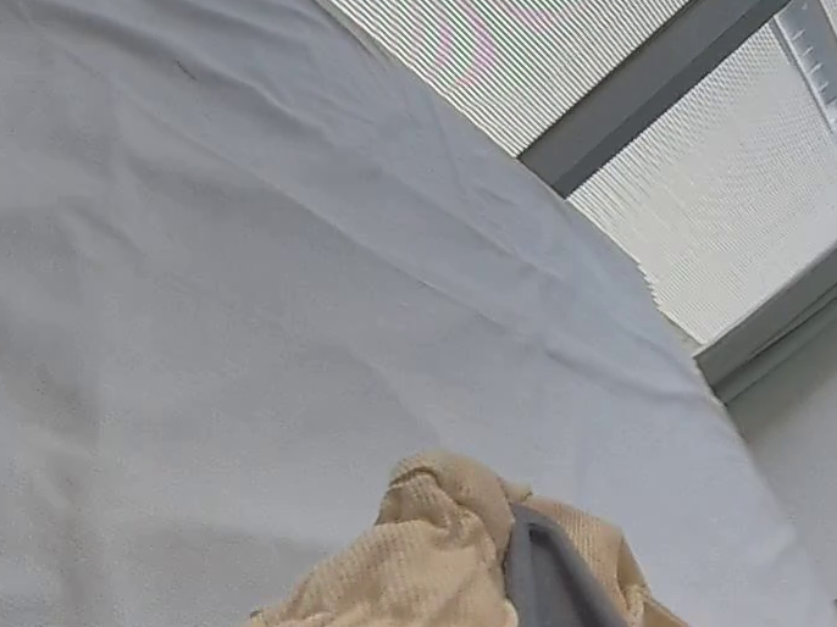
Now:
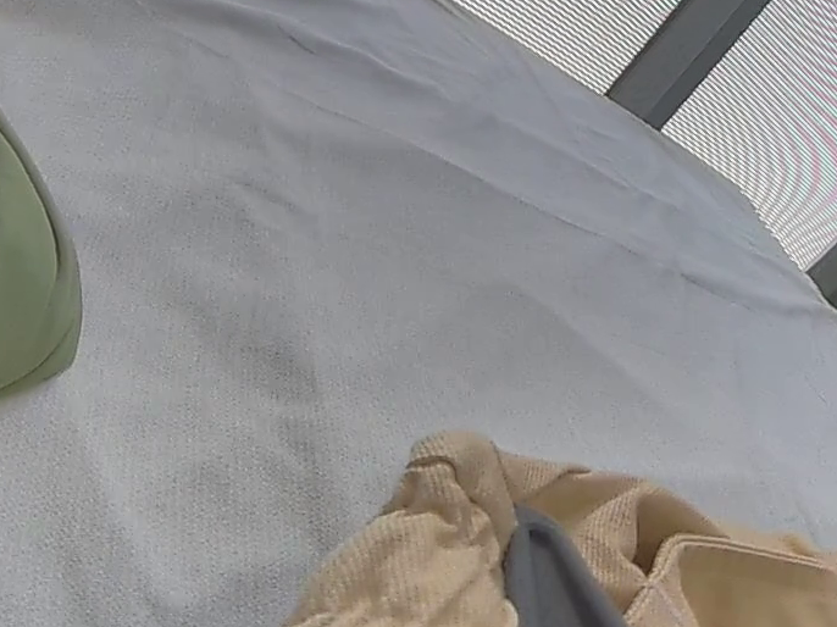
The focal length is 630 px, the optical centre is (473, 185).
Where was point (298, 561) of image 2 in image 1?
[43, 595]
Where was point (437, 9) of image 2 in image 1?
[358, 46]
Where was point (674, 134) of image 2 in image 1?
[579, 205]
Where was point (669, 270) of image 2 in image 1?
[533, 344]
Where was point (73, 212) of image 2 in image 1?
out of view
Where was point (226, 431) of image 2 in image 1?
out of view
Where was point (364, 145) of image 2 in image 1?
[224, 183]
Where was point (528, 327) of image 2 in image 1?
[352, 392]
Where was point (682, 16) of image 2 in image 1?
[608, 89]
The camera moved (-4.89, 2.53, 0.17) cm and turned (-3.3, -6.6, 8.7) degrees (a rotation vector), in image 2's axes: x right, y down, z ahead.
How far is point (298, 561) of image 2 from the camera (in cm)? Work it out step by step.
Same point in image 1: (43, 595)
Lens distortion: too large to triangulate
Depth by eye ≈ 19.0 cm
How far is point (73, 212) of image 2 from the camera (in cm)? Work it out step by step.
Same point in image 1: out of view, so can't triangulate
Depth by eye ≈ 24.2 cm
